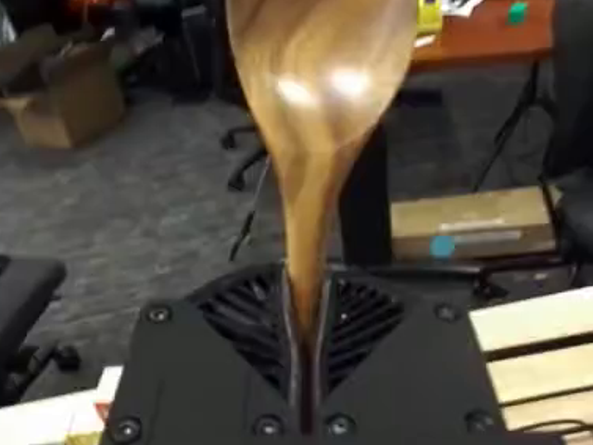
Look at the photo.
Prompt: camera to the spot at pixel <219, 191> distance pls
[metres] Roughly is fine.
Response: ~2.4 metres

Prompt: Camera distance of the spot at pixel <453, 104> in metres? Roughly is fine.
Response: ~2.8 metres

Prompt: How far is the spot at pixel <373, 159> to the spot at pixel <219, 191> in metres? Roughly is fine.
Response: ~1.1 metres

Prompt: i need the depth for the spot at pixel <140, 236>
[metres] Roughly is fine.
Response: ~2.2 metres

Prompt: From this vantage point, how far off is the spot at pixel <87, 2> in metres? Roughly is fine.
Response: ~3.3 metres

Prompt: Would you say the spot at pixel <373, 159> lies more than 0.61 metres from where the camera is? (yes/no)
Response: Yes

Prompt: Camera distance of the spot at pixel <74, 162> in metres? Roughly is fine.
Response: ~2.8 metres

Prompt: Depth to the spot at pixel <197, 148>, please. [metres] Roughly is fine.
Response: ~2.8 metres

